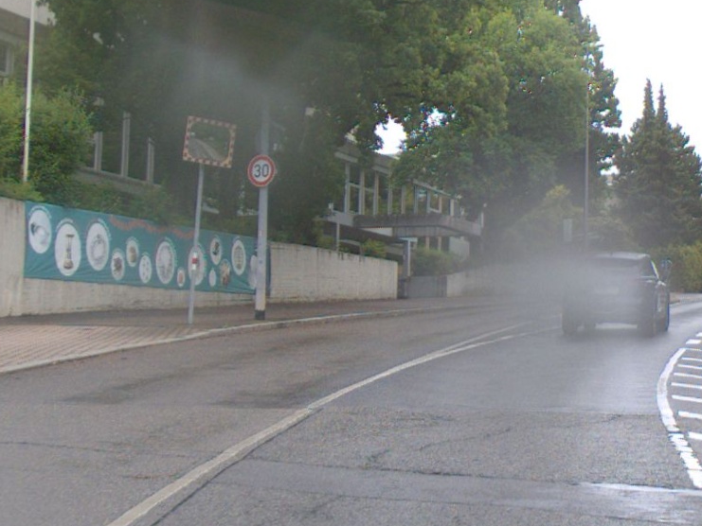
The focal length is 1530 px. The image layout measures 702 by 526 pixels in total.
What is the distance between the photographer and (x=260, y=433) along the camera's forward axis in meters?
12.4

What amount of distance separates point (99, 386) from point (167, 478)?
6848mm

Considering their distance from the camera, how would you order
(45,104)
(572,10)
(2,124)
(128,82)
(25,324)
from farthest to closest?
(572,10)
(128,82)
(45,104)
(2,124)
(25,324)

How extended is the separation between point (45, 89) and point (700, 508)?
28.7m

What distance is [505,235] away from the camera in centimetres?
6827

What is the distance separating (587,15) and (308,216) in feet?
102

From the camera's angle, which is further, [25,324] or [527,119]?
[527,119]

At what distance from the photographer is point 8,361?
19604mm

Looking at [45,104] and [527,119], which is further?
[527,119]

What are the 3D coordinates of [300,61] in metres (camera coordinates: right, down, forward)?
(-1.09, -4.22, 33.59)

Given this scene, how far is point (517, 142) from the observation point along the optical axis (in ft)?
198

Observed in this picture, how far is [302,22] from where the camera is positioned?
33580 millimetres

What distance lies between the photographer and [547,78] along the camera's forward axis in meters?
61.0

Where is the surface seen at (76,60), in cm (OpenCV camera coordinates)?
(-632, -449, 3613)

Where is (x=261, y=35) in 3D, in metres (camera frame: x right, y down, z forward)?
(-2.11, -5.17, 36.71)

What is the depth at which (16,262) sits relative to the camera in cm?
3025

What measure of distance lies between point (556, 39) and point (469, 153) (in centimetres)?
577

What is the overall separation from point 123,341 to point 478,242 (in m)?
42.2

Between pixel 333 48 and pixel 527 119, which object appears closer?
pixel 333 48

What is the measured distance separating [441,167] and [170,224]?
1154 inches

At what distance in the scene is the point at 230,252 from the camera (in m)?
39.2

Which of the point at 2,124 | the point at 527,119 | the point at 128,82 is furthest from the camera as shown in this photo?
the point at 527,119

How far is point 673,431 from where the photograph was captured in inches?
483
